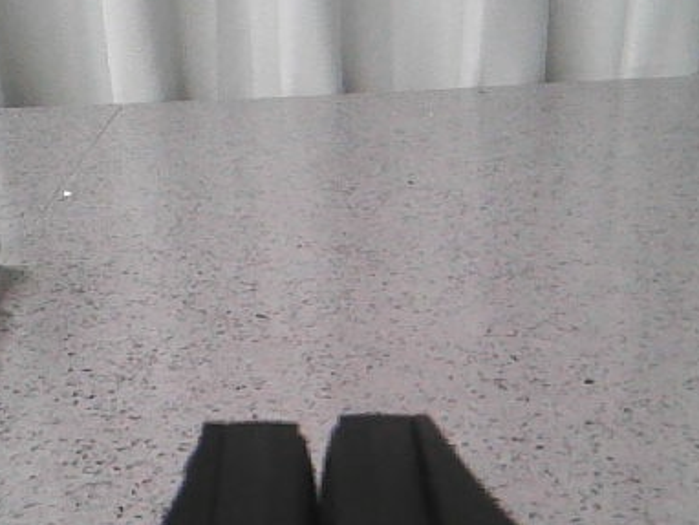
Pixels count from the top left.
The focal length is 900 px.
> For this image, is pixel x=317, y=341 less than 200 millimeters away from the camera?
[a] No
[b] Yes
a
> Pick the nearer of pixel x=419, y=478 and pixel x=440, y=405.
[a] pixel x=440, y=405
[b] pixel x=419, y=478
b
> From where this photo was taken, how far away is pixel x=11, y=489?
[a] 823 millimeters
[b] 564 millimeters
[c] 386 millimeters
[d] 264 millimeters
d
